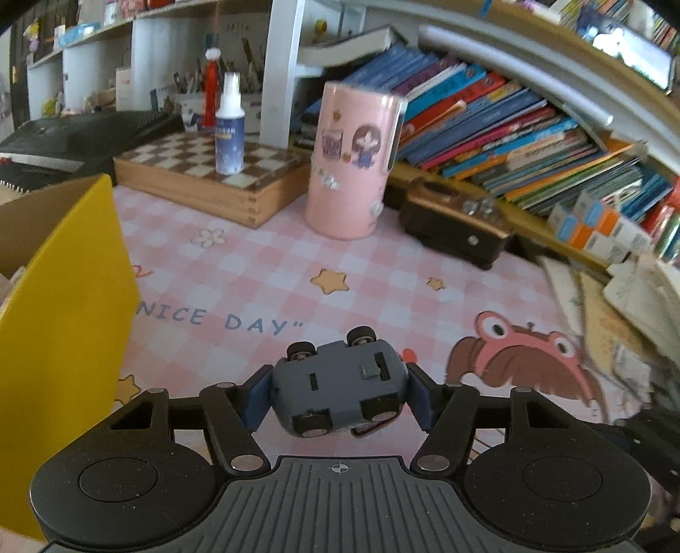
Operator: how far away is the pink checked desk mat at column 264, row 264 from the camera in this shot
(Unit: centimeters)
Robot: 30.0 centimeters.
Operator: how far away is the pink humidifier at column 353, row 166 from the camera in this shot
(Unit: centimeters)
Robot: 29.2 centimeters.
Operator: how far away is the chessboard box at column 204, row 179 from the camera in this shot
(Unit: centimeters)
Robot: 32.3 centimeters.
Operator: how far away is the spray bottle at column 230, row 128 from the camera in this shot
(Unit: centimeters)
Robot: 29.5 centimeters.
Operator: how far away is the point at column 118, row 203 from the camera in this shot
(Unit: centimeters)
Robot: 34.5 centimeters.
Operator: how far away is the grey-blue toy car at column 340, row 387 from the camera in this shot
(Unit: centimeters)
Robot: 12.4 centimeters.
